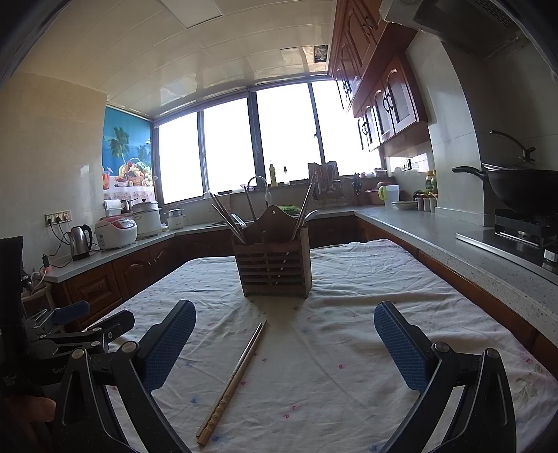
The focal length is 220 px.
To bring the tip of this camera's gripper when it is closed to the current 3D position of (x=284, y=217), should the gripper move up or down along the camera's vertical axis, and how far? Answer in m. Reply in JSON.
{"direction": "up", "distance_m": 0.083}

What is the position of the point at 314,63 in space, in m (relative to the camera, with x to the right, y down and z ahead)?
(0.305, -1.748, 1.587)

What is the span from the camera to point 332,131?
2.01m

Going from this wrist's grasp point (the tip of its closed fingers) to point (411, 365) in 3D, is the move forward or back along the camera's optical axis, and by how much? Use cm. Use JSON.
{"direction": "back", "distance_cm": 6.3}

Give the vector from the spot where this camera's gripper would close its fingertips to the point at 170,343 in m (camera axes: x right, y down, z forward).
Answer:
(-0.050, 0.009, -0.053)

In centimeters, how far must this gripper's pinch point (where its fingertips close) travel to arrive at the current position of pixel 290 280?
28.8

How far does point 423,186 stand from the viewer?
49.47 inches

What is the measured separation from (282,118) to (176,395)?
238.0cm

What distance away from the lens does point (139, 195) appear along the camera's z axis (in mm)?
1970

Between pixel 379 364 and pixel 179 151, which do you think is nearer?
pixel 379 364

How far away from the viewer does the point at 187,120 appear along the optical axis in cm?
213.7

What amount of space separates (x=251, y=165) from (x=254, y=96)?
0.83 metres

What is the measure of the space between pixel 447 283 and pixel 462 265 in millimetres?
52

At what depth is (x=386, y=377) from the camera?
0.18 metres

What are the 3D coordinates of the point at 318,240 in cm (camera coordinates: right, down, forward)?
(24.1, 1.2, 148.6)

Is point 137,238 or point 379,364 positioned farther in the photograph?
point 137,238

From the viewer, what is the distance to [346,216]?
4.666 ft

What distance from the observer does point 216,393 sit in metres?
0.19

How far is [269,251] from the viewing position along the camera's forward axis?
0.41 metres

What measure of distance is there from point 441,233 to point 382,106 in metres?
1.06

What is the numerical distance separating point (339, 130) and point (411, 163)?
895mm

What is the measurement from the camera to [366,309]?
0.33 meters

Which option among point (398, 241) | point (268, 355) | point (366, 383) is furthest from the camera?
point (398, 241)

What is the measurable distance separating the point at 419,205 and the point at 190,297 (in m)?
1.18

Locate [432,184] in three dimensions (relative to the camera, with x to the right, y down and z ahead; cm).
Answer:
(89.5, -32.8, 103.2)

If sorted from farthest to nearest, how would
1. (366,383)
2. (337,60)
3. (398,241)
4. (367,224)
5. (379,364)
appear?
(337,60) → (367,224) → (398,241) → (379,364) → (366,383)

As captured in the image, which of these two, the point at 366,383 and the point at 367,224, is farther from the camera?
the point at 367,224
